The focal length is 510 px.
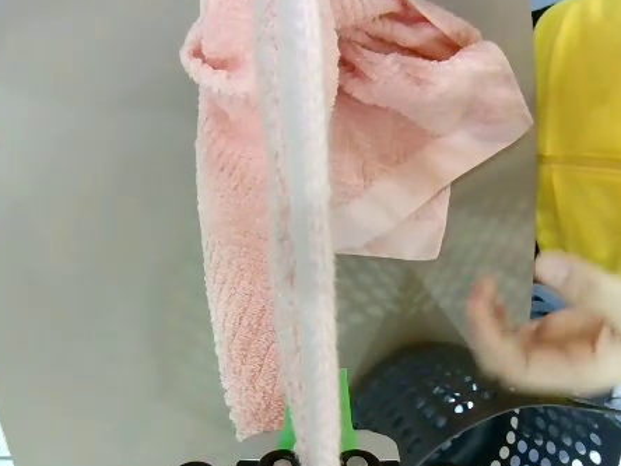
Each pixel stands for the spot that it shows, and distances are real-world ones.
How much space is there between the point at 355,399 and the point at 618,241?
1.002 feet

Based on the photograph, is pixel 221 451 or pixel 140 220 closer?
pixel 140 220

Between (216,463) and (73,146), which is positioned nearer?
(73,146)

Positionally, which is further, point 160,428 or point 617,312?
point 160,428

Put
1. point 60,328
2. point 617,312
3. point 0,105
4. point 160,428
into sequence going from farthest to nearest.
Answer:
1. point 160,428
2. point 60,328
3. point 0,105
4. point 617,312

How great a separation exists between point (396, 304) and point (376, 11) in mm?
284

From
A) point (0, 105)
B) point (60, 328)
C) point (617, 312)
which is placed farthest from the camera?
point (60, 328)

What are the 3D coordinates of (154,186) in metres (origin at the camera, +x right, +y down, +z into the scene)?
(-0.140, -0.043, 0.443)

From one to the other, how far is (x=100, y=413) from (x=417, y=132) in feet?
1.350

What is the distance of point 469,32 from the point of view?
387 millimetres

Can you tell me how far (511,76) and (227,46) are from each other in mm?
225

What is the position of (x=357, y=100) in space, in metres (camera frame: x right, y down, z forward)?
(0.038, -0.108, 0.403)

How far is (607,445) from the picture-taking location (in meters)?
0.374

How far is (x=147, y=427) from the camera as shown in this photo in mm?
474

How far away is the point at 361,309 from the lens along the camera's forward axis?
0.501m

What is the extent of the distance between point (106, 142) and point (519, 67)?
0.425m

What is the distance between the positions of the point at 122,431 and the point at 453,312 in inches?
14.63

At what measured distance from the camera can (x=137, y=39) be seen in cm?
42.0

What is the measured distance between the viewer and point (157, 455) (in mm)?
480

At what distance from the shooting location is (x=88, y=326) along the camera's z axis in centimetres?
44.8

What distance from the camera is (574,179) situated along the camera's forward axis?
476 millimetres

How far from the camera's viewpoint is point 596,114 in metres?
0.435

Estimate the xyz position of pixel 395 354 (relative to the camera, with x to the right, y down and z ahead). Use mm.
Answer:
(89, 126, 514)
